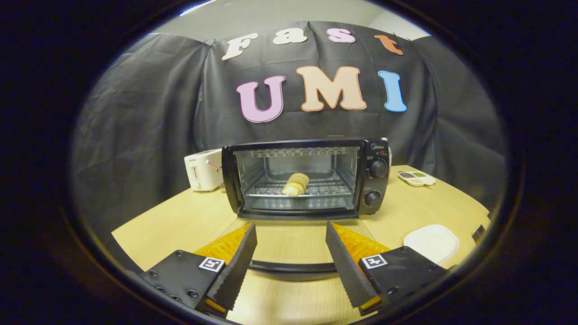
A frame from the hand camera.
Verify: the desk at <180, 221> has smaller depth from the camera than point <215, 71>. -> yes
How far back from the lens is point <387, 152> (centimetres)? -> approx. 25.6 centimetres
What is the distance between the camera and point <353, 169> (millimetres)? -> approx. 303 millimetres
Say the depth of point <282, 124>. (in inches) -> approx. 30.0 inches
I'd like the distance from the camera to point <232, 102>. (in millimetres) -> approx. 752 millimetres
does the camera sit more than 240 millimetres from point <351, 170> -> yes
